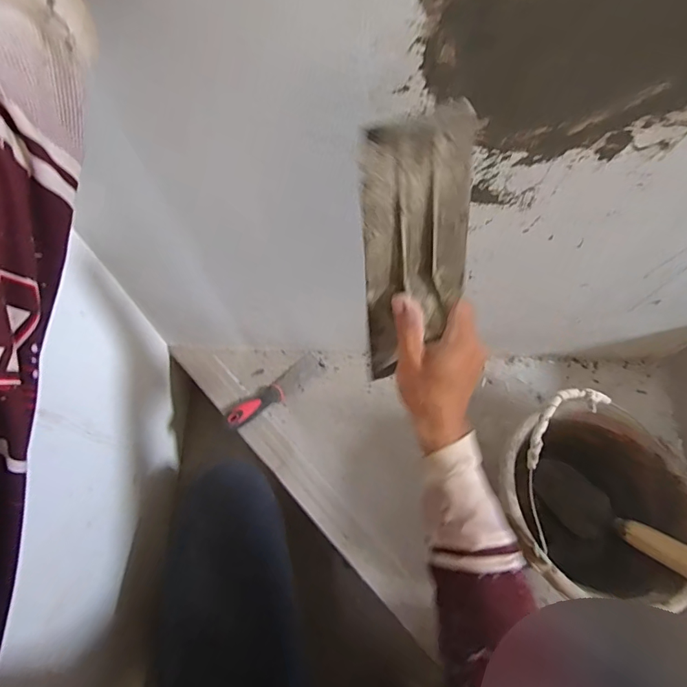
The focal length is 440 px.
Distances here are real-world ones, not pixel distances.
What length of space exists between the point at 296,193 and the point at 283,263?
117 millimetres

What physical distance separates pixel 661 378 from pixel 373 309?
651mm

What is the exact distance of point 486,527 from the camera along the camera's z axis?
1.259ft

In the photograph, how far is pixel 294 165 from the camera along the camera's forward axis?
2.062ft

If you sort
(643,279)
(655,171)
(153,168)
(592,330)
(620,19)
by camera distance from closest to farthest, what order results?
(620,19)
(655,171)
(153,168)
(643,279)
(592,330)

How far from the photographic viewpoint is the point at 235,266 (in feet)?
2.269

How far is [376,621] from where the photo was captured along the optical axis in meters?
0.780

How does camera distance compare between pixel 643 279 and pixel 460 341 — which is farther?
pixel 643 279

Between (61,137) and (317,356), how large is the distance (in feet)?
1.894

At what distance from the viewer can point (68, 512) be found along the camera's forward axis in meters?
0.534

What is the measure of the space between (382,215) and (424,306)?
3.93 inches

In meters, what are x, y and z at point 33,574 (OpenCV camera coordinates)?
(-0.336, 0.250, 0.481)

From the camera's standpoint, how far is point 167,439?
32.12 inches

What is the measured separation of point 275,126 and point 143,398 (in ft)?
1.483

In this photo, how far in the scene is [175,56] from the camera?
0.428 m

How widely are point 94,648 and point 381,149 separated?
2.274ft

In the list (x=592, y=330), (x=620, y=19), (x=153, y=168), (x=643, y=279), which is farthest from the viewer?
(x=592, y=330)

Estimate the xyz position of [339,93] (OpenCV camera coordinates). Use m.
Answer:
(-0.005, -0.320, 0.569)

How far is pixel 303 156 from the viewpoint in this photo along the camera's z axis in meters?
0.623

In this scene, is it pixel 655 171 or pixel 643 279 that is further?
pixel 643 279

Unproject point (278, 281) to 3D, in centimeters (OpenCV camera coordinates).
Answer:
(-10.9, -10.3, 74.2)

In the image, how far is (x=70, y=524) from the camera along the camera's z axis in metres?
0.538

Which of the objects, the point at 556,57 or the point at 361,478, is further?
the point at 361,478
